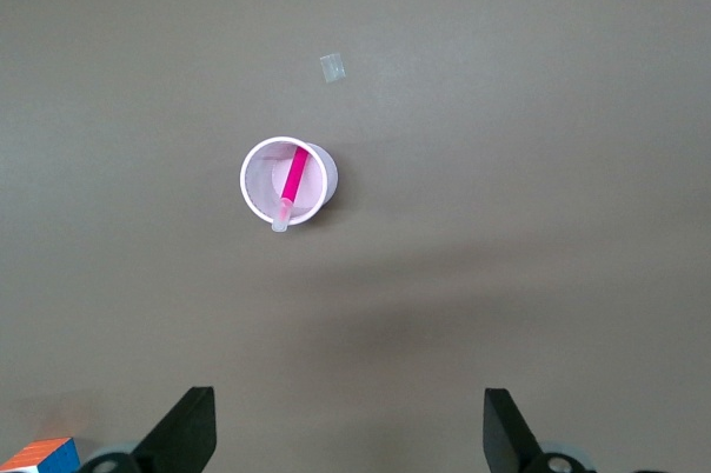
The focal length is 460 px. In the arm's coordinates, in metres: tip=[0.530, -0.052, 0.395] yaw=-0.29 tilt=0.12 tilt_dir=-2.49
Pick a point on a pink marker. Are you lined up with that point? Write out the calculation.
Pink marker: at (280, 220)
Spot straight below the gripper: (395, 216)
Offset right in the picture ≈ -0.111 m
Offset up in the picture ≈ 0.014 m
Picture right, in the arm's axes = (cos(yaw), sin(yaw)) = (cos(-0.29), sin(-0.29)) = (0.958, -0.286)
Picture up, in the arm's axes = (-sin(yaw), cos(yaw)) = (0.286, 0.958)
Move = offset right * picture right + offset up * picture up = -0.111 * (0.958, -0.286) + 0.014 * (0.286, 0.958) = (-0.102, 0.045) m
Target = tip + move = (0.530, -0.052) + (-0.102, 0.045) = (0.428, -0.007) m
Length of the move = sqrt((-0.102)^2 + 0.045^2) = 0.111 m
Lined up (within 0.02 m)? 0.111 >= 0.02, so no
